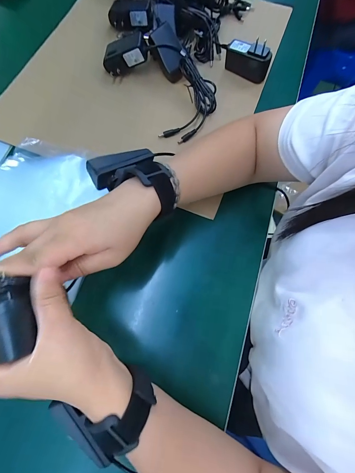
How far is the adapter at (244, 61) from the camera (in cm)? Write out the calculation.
Endpoints: (225, 61), (271, 61)
Actual size ≈ 7.7 cm
Apparent size = 271 − 225 = 46 px
Focal length ≈ 260 px
Depth = focal length × actual size ÷ apparent size = 260 × 7.7 ÷ 46 = 43.5 cm
